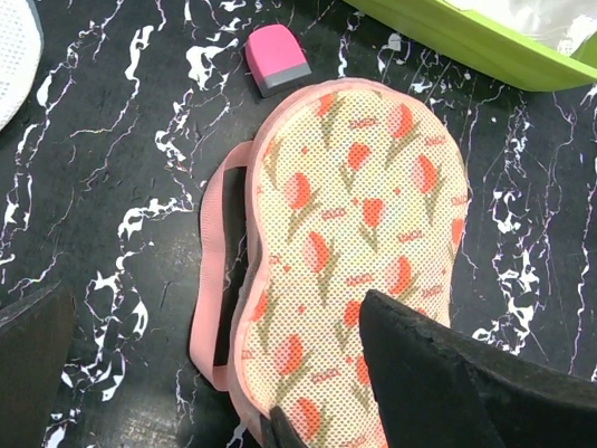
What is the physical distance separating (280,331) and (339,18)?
29.3cm

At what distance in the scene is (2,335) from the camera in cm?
9.3

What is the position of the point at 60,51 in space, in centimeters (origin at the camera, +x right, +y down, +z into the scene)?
(-19.1, -13.9, 36.6)

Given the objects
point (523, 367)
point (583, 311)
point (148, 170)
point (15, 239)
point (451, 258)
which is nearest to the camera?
point (523, 367)

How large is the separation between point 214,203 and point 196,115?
8.1 centimetres

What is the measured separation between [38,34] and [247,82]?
16.9 centimetres

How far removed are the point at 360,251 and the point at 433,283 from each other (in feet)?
0.217

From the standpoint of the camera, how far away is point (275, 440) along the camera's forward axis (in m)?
0.304

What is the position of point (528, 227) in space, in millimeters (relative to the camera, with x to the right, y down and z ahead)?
(212, 4, 490)

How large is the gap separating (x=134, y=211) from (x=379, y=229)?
19.0 cm

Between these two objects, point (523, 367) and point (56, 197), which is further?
point (56, 197)

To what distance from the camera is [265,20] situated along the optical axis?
0.432 m

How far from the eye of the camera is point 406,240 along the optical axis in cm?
38.5

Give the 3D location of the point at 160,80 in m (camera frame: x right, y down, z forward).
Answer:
(-0.115, -0.119, 0.390)

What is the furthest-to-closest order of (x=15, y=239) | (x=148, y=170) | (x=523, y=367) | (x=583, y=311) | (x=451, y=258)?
(x=583, y=311) → (x=451, y=258) → (x=148, y=170) → (x=15, y=239) → (x=523, y=367)

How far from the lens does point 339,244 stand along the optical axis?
14.31 inches

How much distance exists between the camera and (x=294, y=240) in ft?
1.141

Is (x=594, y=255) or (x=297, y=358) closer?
(x=297, y=358)

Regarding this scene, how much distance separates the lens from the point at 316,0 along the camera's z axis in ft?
1.483

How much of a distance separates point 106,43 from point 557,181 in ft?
1.438

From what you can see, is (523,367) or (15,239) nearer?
(523,367)

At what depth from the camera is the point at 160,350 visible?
0.357m

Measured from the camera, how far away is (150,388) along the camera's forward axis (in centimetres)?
35.0
